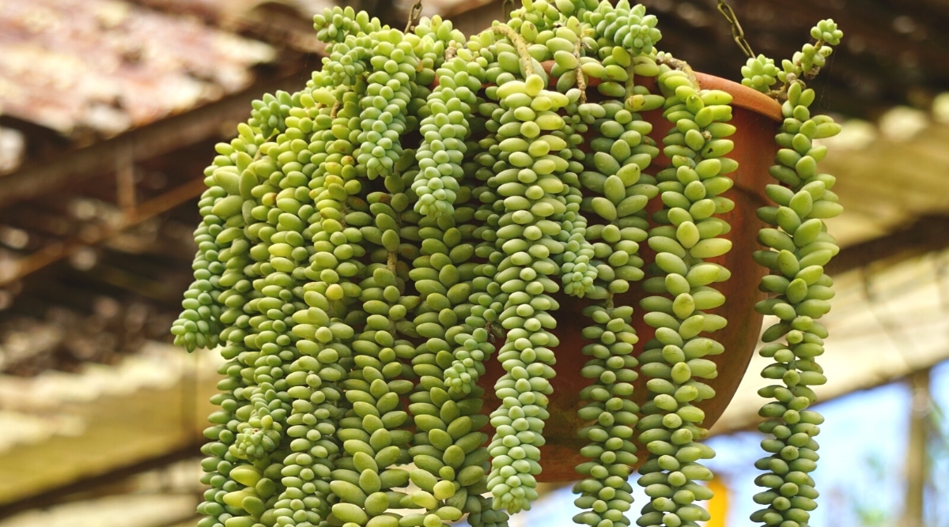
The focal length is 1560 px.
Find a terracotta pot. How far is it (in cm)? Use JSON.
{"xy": [736, 290], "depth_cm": 70.5}
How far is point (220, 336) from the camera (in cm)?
74.2
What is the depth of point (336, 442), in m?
0.666
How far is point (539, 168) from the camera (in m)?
0.650
